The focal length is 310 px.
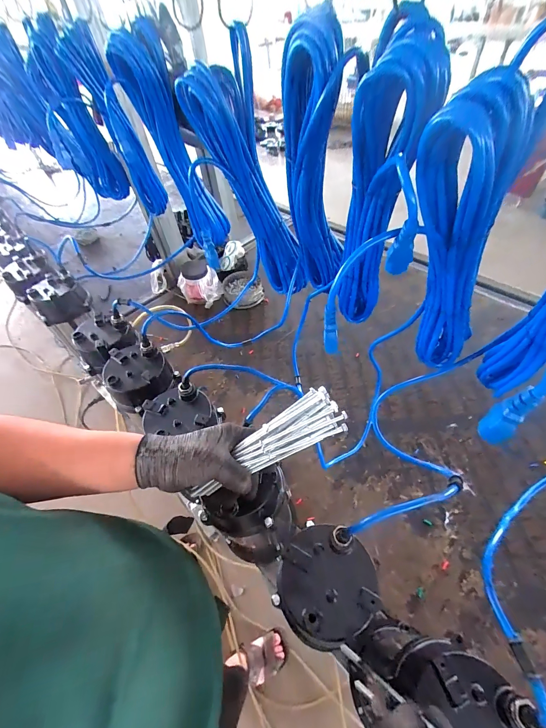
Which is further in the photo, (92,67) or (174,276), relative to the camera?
(174,276)

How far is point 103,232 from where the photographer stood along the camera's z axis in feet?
4.66

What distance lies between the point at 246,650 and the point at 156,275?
1.35 meters

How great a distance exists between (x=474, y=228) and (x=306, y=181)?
0.21 metres

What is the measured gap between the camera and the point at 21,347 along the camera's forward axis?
206.3cm

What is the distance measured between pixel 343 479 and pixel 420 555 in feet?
0.61

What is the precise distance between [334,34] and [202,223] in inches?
19.54

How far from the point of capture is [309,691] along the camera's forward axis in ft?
3.25

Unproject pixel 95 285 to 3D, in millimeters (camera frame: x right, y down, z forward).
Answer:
(-691, -305, 1210)

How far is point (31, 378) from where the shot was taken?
6.363 ft

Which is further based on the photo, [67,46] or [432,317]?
[67,46]

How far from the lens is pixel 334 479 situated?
0.66 m

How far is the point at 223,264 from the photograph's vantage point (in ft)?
3.60

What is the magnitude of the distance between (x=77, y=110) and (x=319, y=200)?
0.71m

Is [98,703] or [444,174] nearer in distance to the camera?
[98,703]

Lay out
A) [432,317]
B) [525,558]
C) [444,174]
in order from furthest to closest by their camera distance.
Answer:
[525,558] > [432,317] > [444,174]

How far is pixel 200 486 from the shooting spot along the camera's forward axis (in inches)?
14.23

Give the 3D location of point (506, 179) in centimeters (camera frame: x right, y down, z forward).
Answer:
(20.7, -16.4, 26.6)

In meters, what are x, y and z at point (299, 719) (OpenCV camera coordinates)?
(0.084, 1.132, 0.967)

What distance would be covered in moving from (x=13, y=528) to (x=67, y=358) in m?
2.04

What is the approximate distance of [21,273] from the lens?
0.81m

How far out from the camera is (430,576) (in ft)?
1.76

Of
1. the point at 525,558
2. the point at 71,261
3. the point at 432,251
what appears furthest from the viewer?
the point at 71,261
